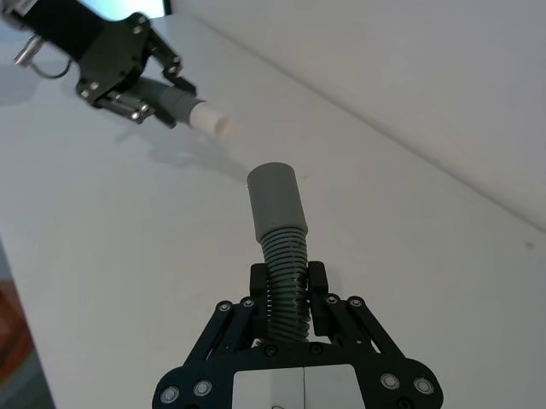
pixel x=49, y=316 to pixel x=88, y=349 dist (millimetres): 61
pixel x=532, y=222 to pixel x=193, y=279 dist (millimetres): 425
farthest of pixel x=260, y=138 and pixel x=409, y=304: pixel x=260, y=138
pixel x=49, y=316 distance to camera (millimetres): 342
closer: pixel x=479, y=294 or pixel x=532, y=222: pixel x=479, y=294
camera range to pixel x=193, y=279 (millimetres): 367
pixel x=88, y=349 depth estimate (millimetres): 321
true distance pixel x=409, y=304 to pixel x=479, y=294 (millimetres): 80
